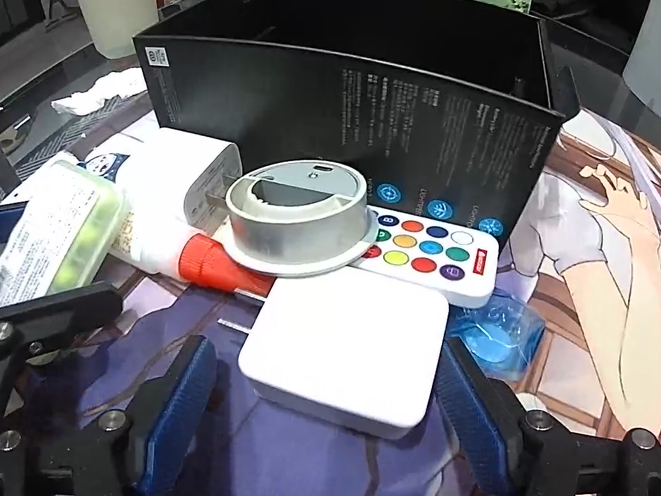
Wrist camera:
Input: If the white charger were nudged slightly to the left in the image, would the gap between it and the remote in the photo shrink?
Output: No
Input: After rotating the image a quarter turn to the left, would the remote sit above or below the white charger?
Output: Above
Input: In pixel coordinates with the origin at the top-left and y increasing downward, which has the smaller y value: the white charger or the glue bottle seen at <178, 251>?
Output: The white charger
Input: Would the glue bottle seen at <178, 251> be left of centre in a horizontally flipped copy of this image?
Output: No
